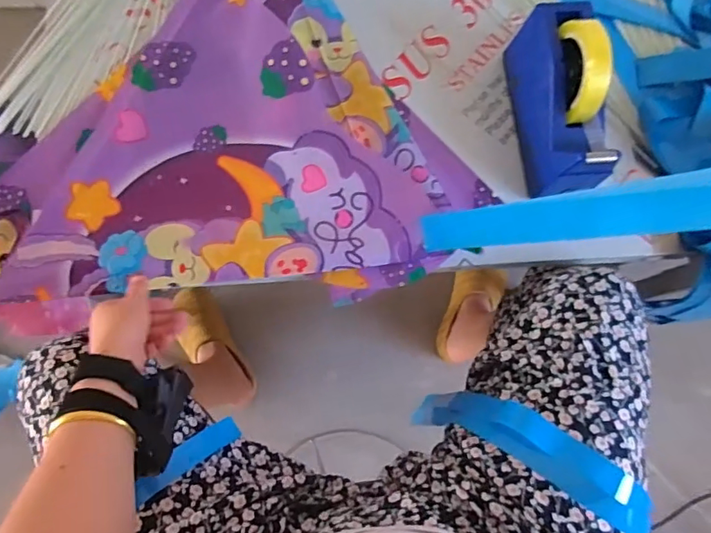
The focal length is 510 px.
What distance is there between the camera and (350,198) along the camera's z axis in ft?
1.90

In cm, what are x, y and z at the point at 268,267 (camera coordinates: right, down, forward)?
(-9.9, 0.1, 55.9)

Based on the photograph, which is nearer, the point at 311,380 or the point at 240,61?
the point at 240,61

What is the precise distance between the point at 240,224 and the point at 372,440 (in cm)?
56.1

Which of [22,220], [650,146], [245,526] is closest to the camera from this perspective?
[245,526]

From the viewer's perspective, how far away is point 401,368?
1.05m

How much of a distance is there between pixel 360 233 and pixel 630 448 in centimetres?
33.3

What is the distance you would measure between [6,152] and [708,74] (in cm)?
89.2

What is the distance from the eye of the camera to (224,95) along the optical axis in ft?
2.04

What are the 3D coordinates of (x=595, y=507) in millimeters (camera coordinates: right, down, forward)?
(209, 212, 466)

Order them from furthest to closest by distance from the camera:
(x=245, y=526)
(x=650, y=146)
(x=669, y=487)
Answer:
(x=669, y=487)
(x=650, y=146)
(x=245, y=526)

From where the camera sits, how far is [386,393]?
1.04 metres

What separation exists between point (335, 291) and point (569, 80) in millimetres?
346

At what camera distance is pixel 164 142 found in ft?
1.98

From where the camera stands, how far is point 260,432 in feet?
3.31

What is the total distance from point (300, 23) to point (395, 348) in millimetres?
660

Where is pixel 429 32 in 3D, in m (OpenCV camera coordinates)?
(0.095, -0.311, 0.686)

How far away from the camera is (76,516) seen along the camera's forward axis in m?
0.32

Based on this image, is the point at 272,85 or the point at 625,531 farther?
the point at 272,85

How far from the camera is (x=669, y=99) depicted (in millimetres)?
691

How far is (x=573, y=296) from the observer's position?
1.842 feet

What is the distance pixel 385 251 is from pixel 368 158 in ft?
0.36

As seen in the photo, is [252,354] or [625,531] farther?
[252,354]
